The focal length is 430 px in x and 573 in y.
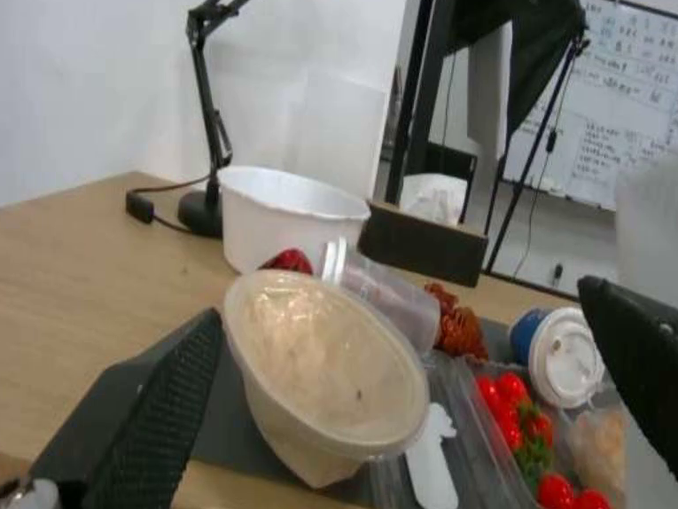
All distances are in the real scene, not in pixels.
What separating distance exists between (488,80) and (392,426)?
1.24 meters

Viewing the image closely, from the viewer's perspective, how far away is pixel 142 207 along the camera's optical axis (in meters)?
0.65

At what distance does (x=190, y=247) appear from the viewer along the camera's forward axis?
603 millimetres

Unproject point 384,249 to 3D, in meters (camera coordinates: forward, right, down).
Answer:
(0.756, 0.081, -0.005)

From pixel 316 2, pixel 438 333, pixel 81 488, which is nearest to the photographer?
pixel 81 488

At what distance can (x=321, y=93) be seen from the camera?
0.79m

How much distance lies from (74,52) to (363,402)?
823 millimetres

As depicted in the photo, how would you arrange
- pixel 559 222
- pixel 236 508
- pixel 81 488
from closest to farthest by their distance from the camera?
pixel 81 488
pixel 236 508
pixel 559 222

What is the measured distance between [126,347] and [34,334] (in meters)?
0.07

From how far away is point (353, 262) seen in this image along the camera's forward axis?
1.484 ft

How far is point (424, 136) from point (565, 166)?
191.1 cm

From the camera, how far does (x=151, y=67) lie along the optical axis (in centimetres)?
83.6

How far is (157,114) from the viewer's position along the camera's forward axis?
0.85m

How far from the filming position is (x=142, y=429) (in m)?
0.08

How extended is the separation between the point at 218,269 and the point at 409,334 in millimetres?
260

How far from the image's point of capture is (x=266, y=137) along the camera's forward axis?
2.771 ft

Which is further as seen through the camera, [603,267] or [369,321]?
[603,267]

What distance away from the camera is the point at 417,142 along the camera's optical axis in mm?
960

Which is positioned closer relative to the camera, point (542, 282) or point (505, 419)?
point (505, 419)

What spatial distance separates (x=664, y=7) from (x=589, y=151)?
2.328 ft

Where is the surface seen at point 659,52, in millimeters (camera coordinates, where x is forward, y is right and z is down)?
(2320, 1800, -850)

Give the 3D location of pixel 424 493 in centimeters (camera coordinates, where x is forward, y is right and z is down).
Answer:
(30.1, 6.2, 12.9)

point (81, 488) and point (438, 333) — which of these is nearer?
point (81, 488)
